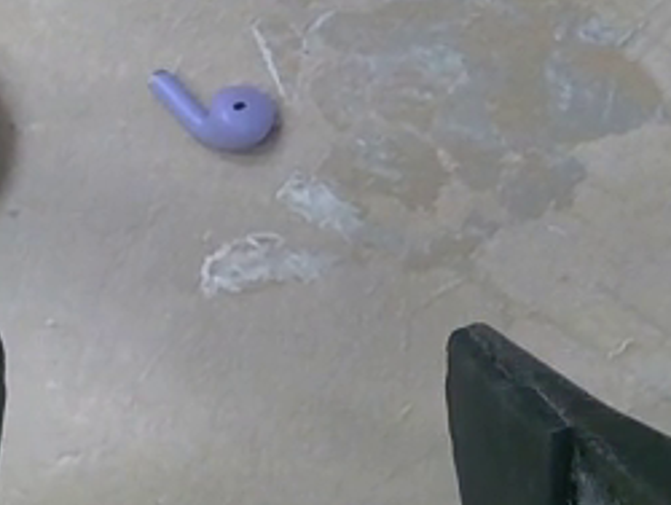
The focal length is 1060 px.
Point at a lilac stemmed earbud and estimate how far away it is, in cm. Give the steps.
Location: (240, 116)
Edges: (165, 106), (276, 126)
Size in the image = sqrt((276 - 165)^2 + (126 - 106)^2) = 113 px
Real size: about 2.9 cm
Distance = focal length * real size / size in the image = 1060 * 2.9 / 113 = 27.2 cm
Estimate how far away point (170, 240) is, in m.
0.26
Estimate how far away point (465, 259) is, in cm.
24.8
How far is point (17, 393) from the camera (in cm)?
26.1
